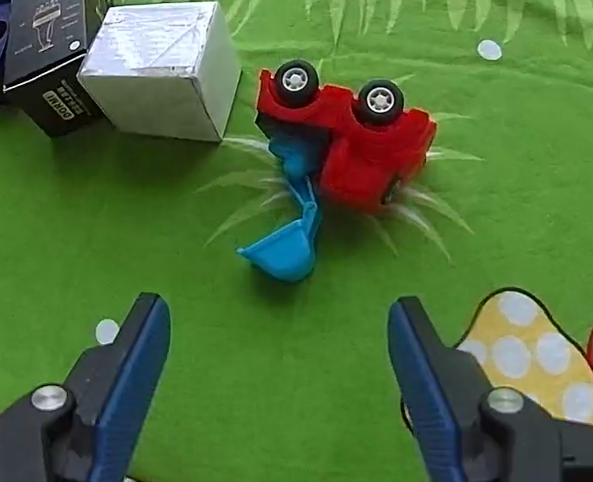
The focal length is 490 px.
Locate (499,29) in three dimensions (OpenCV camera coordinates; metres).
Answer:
(0.084, -0.084, 0.176)

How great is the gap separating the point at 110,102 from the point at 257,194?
61 mm

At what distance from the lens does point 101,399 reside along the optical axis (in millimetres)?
81

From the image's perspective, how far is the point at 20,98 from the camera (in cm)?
16.0

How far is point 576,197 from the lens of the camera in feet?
0.497

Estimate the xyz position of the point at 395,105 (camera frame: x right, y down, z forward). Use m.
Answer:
(0.028, -0.037, 0.132)

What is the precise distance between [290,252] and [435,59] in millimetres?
97

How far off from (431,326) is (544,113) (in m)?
0.106

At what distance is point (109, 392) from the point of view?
0.083 m

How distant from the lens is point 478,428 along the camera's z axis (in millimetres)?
77

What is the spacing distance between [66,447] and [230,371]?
0.268ft

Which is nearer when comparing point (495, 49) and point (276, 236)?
point (276, 236)

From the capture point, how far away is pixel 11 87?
0.504 feet

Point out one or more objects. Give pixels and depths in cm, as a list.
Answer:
- silver box [161,70]: 14.1 cm
- red toy truck [345,138]: 13.8 cm
- black box [57,30]: 15.8 cm
- green cartoon-printed cloth [553,126]: 16.0 cm

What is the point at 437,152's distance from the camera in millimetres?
164

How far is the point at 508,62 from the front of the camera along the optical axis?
0.559ft

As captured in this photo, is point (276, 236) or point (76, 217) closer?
point (276, 236)
